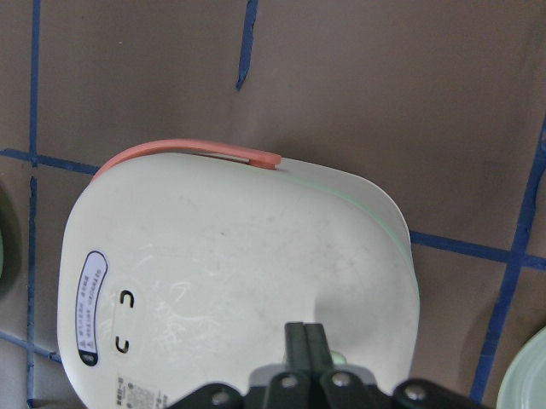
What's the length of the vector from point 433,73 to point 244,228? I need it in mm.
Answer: 217 millimetres
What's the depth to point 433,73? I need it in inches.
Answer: 11.8 inches
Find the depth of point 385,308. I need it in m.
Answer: 0.160 metres
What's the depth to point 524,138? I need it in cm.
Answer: 28.8 centimetres
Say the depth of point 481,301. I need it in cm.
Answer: 31.4 centimetres
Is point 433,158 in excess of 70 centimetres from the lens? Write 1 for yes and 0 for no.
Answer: 0
